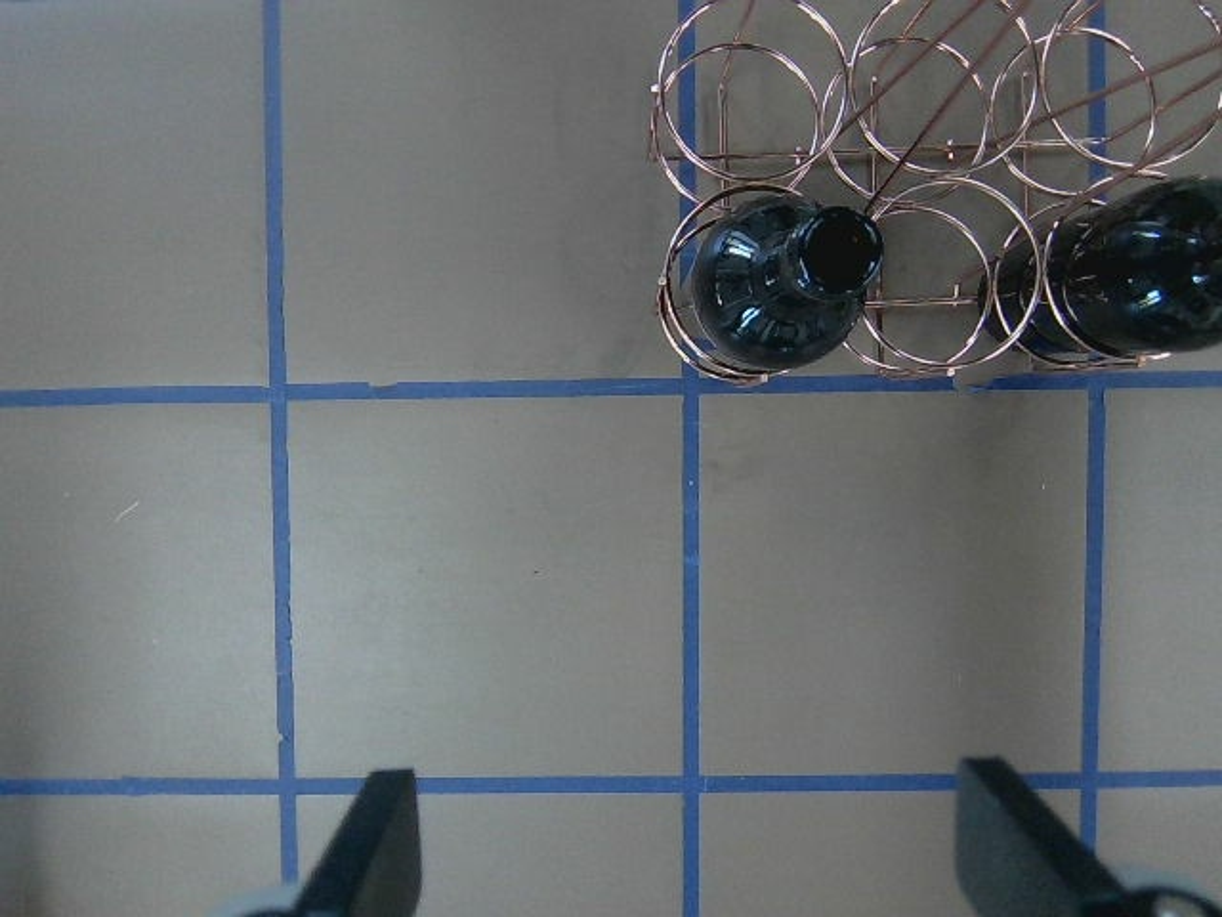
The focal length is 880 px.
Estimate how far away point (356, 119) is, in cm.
51.4
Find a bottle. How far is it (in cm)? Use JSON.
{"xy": [787, 266], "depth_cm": 27.9}
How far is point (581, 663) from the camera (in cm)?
52.9
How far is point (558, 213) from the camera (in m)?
0.516
